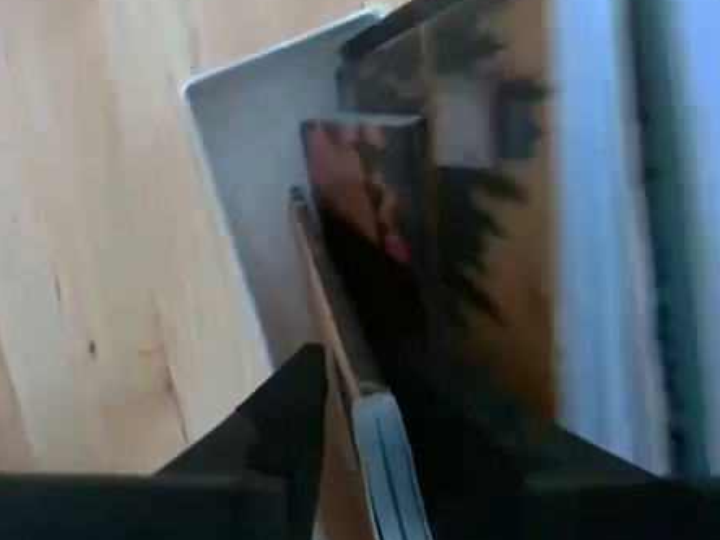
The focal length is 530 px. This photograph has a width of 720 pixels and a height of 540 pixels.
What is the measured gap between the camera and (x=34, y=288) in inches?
10.72

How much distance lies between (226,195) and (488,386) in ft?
0.69

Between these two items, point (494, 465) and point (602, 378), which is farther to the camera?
point (602, 378)

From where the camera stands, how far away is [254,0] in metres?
0.26

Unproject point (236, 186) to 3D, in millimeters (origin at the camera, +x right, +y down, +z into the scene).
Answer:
(-63, -42, 263)

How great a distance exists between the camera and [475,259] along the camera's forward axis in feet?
0.36

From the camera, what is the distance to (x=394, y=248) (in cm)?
15.0

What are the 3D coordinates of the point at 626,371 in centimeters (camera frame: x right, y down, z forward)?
(4.1, 1.6, 8.6)

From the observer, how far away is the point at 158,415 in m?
0.31

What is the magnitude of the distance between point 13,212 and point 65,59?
3.28 inches

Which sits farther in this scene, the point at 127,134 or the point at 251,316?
the point at 251,316

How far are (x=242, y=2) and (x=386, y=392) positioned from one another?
23.4 centimetres

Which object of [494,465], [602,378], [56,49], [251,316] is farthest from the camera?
[251,316]

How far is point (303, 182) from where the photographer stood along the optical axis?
25.8cm

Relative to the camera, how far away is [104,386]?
0.976 ft

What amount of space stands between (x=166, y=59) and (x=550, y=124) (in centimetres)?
23.1

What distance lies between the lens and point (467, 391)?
8.3cm
